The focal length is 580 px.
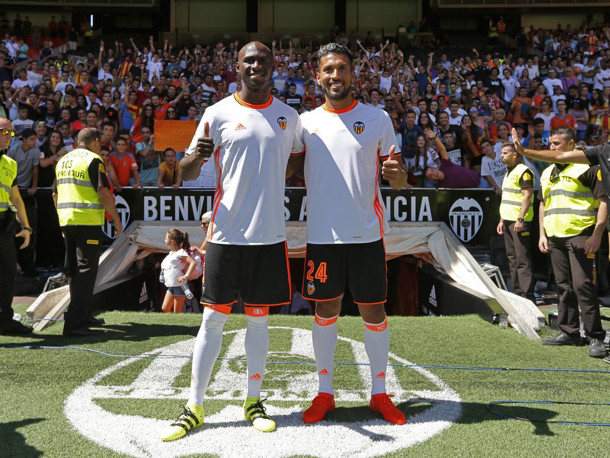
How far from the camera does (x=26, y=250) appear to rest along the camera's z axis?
8.64 metres

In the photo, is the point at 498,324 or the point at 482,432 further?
the point at 498,324

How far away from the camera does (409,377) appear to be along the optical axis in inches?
169

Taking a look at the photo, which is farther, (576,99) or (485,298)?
(576,99)

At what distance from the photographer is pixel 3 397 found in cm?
370

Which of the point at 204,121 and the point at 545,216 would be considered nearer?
the point at 204,121

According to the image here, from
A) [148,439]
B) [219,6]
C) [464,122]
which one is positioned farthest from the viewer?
[219,6]

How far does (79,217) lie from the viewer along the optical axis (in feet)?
18.6

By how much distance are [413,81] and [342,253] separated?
12.7 meters

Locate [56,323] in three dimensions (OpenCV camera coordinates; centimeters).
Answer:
(-264, 101, 609)

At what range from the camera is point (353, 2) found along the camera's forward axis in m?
27.2

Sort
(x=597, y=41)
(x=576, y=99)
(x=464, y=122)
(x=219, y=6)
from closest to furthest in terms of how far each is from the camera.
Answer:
(x=464, y=122) → (x=576, y=99) → (x=597, y=41) → (x=219, y=6)

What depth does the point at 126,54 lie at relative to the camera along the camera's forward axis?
1682 cm

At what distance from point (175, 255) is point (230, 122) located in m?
4.71

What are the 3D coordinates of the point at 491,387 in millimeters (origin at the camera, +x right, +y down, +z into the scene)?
(1311, 1112, 4089)

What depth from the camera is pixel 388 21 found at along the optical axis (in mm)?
26926

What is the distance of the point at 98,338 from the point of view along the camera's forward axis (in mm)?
5470

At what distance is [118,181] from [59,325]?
349 cm

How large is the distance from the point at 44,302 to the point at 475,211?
20.8ft

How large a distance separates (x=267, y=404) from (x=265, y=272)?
93 centimetres

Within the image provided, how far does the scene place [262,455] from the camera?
9.58 ft

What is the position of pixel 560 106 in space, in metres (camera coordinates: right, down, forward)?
(5.55, -2.67, 12.68)

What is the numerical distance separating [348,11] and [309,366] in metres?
25.3
